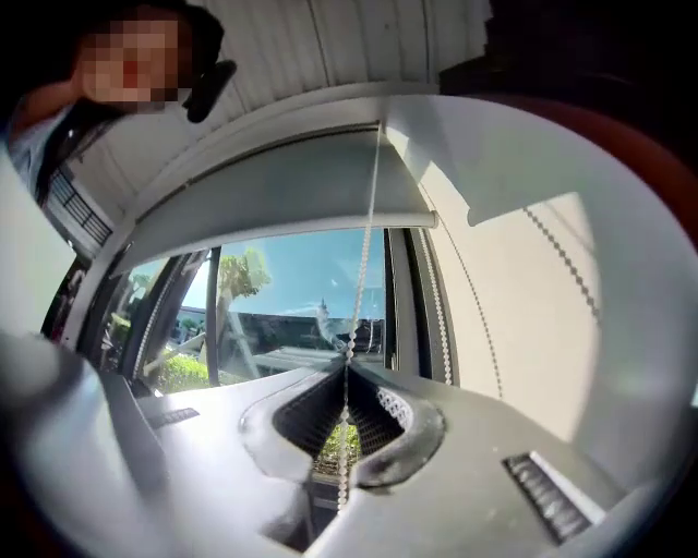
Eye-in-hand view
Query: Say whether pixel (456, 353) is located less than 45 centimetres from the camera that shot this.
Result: yes
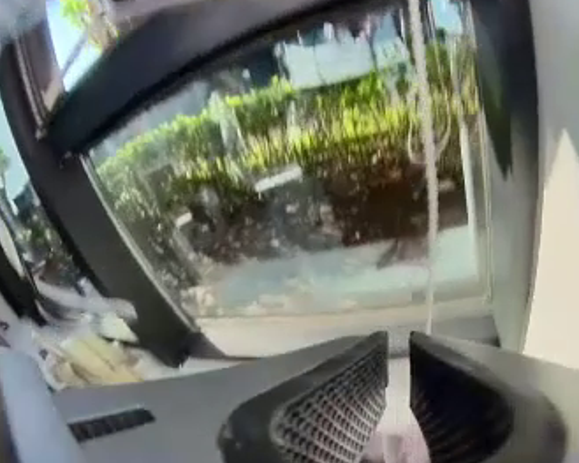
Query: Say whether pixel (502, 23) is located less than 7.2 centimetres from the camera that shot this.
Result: no
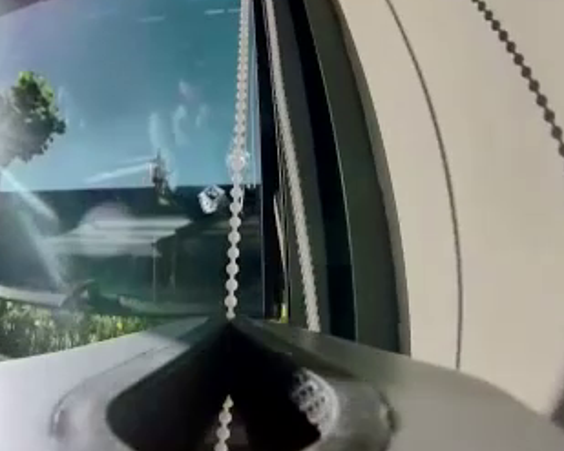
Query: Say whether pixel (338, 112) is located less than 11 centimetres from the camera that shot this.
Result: no
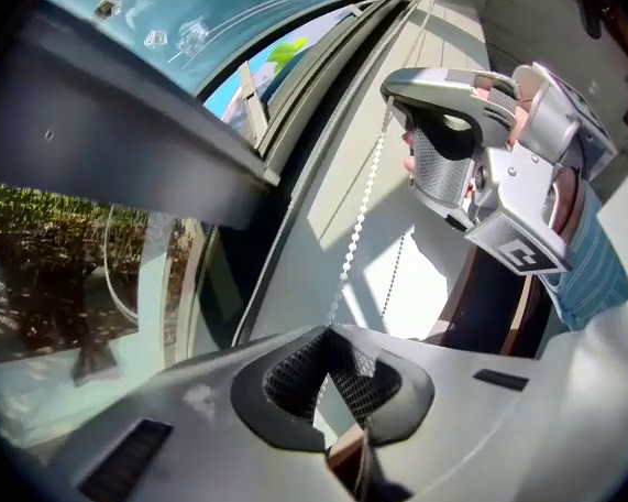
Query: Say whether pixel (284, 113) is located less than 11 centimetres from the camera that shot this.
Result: no
